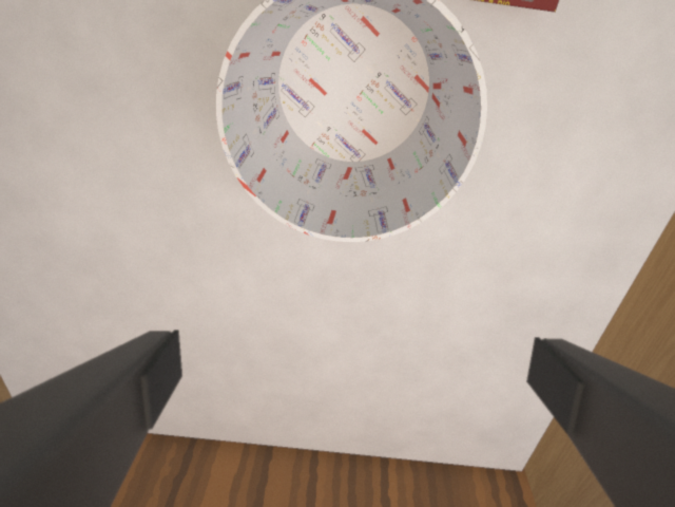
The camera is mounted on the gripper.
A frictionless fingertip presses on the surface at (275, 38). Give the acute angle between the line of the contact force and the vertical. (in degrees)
78

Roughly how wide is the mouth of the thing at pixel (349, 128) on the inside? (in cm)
15

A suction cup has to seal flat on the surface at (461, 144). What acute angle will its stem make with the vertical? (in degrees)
82

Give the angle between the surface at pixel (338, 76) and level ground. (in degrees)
0

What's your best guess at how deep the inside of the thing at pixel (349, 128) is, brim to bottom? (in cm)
10

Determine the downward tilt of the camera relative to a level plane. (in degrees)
56

